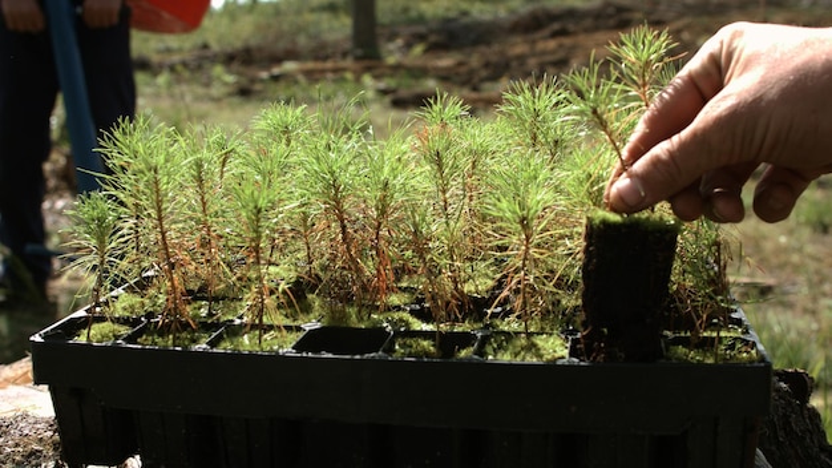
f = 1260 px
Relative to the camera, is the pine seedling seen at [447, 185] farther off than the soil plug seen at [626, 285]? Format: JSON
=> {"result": true}
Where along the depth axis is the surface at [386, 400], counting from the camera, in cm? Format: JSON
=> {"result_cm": 67.8}
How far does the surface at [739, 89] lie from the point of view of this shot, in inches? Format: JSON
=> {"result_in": 26.5}
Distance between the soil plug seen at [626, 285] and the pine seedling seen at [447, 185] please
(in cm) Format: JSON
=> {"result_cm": 16.5}
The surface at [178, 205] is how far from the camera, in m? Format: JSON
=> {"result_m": 0.754}
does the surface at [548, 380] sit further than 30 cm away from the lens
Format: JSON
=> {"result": true}
